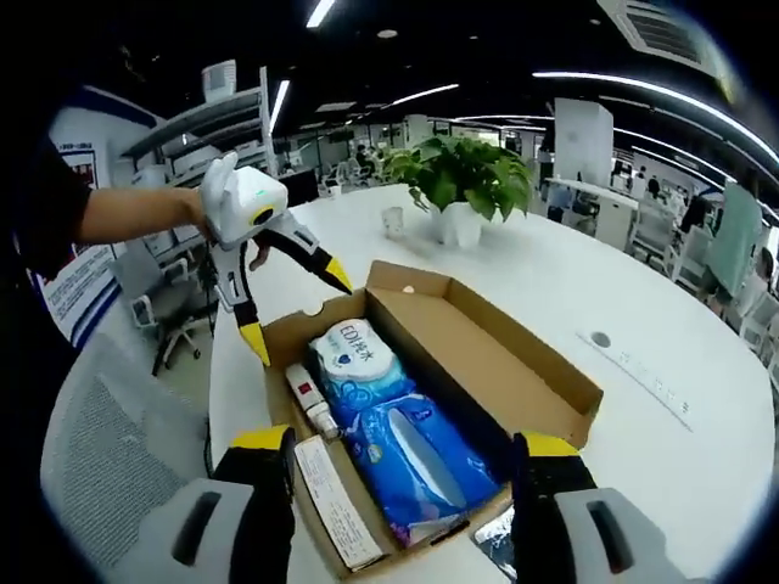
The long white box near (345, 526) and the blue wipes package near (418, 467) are 7.5 centimeters apart.
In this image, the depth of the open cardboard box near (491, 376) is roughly 24.4 centimeters.
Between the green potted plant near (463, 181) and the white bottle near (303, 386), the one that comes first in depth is the white bottle.
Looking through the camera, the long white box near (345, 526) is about 13.3 centimeters away.
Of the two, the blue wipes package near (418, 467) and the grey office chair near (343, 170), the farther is the grey office chair.
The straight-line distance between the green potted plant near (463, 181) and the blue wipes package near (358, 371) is 49.0 centimeters.
